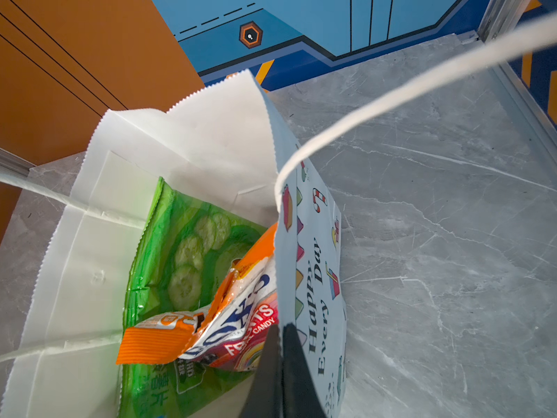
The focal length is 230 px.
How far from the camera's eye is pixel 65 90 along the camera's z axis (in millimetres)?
505

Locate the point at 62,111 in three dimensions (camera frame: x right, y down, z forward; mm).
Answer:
(-502, -214, 548)

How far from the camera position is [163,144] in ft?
0.60

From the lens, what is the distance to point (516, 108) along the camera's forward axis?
37.1cm

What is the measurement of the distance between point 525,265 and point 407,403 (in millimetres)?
218

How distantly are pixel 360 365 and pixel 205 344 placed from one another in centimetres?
23.7

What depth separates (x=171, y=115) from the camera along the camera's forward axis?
0.521 ft

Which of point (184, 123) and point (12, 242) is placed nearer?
point (184, 123)

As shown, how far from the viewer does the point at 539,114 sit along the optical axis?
38.7cm

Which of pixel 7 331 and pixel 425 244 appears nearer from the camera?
pixel 425 244

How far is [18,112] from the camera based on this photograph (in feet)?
1.77

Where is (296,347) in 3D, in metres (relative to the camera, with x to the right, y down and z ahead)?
(0.006, 0.043, 0.080)

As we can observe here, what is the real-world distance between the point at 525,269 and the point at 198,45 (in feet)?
2.01

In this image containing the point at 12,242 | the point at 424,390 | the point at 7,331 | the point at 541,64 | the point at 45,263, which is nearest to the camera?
the point at 45,263

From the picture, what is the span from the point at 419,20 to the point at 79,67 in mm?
675

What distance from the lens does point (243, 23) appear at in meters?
0.42

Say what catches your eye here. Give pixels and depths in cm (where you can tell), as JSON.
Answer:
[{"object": "white cord handle", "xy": [389, 105]}, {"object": "large green chip bag", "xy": [187, 253], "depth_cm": 19.7}]

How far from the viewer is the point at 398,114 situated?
41.8 centimetres
